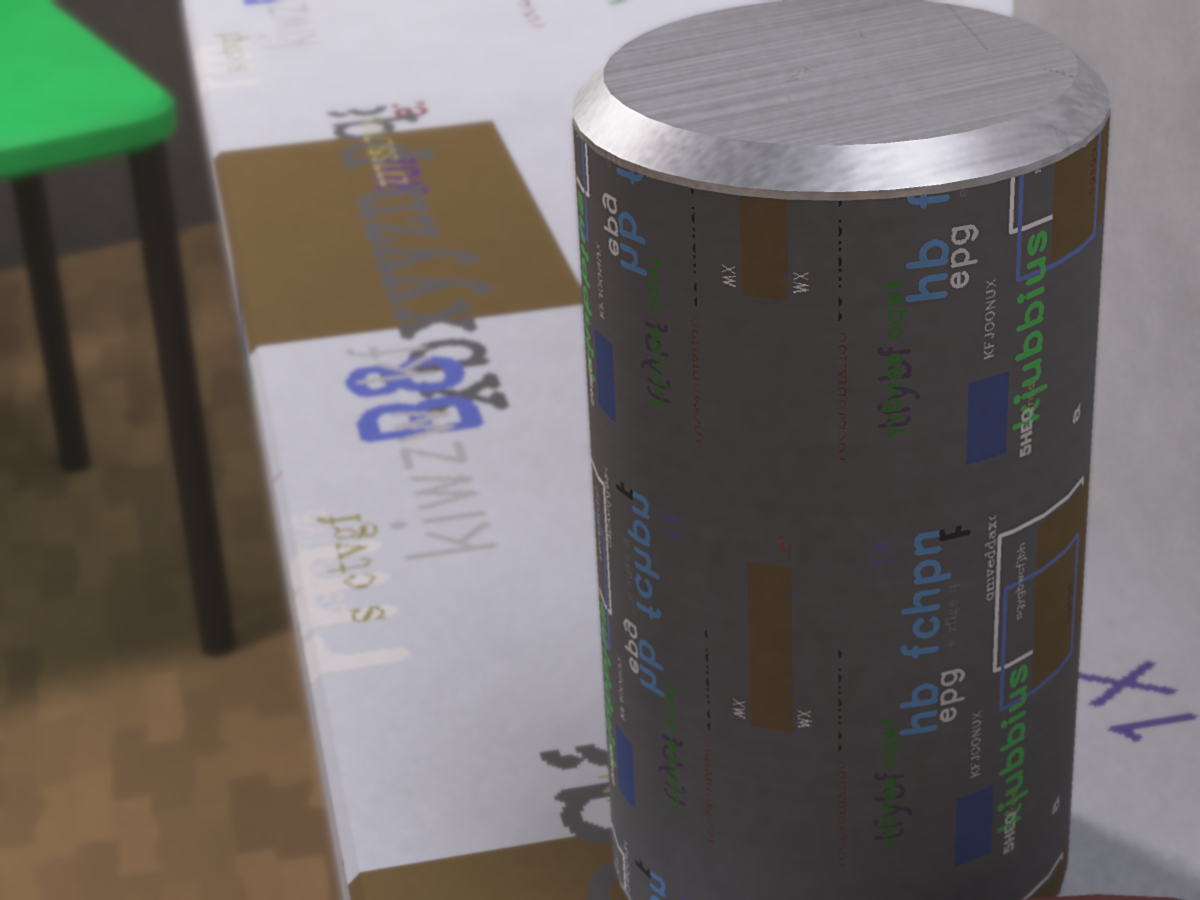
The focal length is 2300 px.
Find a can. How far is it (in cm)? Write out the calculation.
Location: (841, 445)
Opposite edges: (590, 450), (1091, 450)
Apparent size = 1091 − 590 = 501 px
Real size ≈ 6.4 cm
Distance from the camera = focal length × real size ÷ apparent size = 2300 × 6.4 ÷ 501 = 29.4 cm
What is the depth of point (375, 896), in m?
0.34
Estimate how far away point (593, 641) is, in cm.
39.6
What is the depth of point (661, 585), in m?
0.29
